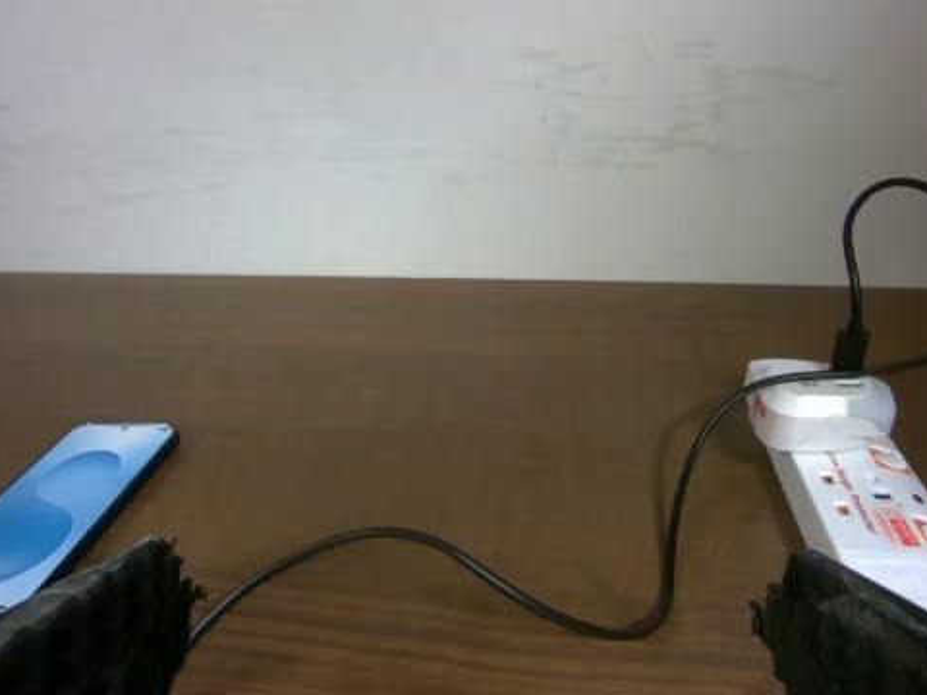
The phone: how far in front of the fingers, along the direction the hand points?
A: 0.182 m
B: 0.361 m

A

What side-to-side motion aligns the claw with the phone?
A: left: 0.239 m
B: right: 0.239 m

A

